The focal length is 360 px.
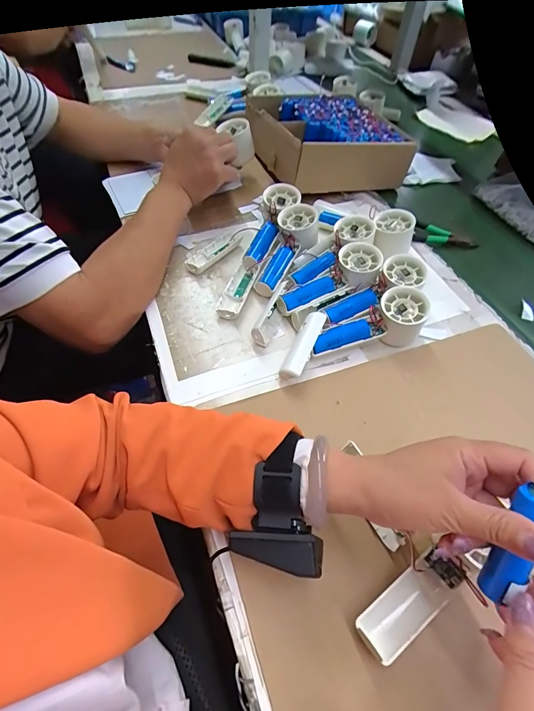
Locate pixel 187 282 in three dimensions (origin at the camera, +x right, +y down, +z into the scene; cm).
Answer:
(-11.2, -10.3, 51.1)

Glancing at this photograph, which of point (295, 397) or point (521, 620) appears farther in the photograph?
point (295, 397)

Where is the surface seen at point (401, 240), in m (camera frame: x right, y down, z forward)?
(0.194, -0.167, 0.521)

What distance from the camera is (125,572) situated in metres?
0.243

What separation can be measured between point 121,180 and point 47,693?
2.330 feet

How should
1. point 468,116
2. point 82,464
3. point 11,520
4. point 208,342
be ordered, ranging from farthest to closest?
1. point 468,116
2. point 208,342
3. point 82,464
4. point 11,520

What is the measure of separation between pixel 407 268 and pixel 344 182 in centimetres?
25.2

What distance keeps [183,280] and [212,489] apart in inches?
12.85

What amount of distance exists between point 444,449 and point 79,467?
261 millimetres

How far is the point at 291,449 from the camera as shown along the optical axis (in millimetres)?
281

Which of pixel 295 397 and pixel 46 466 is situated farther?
pixel 295 397

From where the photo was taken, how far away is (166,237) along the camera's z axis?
49.7 centimetres

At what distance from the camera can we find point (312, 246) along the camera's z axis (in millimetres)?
523

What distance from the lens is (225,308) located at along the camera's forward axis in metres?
0.471

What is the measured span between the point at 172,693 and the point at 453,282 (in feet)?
1.847

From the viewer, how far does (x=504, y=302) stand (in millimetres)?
531

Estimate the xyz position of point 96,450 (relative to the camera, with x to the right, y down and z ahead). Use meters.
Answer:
(-0.131, 0.073, 0.277)

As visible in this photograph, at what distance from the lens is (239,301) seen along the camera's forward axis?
486mm

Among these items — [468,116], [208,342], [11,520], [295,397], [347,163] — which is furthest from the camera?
[468,116]

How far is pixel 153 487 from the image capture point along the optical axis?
295 millimetres

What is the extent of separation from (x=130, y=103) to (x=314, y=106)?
1.356 ft

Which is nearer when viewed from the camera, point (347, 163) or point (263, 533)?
point (263, 533)

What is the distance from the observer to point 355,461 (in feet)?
0.865
